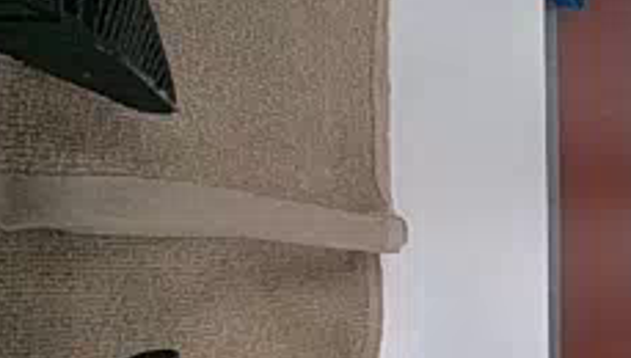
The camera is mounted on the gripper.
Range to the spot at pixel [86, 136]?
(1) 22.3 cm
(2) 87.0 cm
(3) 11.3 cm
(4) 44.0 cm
(1) 22.3 cm
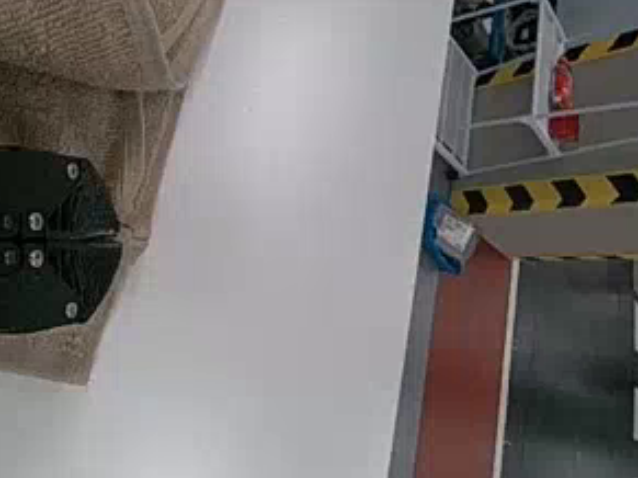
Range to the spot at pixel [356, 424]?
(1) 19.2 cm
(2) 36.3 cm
(2) 36.3 cm
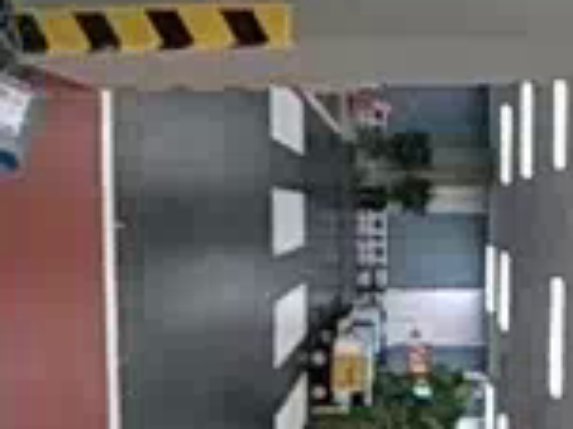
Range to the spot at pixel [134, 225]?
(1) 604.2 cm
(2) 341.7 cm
(2) 341.7 cm
